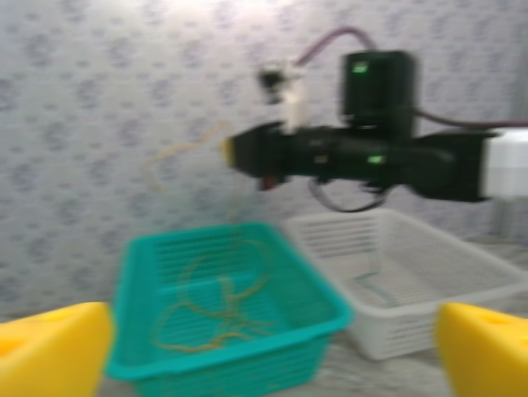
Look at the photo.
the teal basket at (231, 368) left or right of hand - left
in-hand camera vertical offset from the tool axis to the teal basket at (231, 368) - down 217 millimetres
